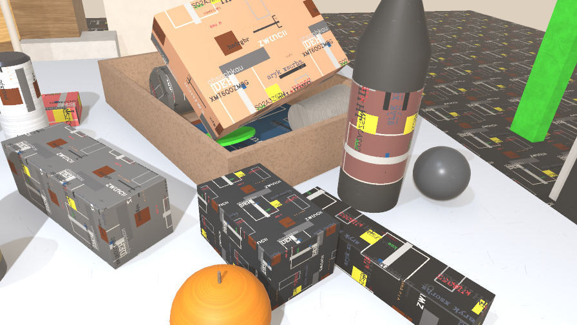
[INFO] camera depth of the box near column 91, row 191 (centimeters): 36.7
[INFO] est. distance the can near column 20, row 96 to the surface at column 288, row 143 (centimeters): 33.6
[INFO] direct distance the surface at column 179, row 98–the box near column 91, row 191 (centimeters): 29.1
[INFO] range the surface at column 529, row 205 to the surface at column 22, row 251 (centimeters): 57.5
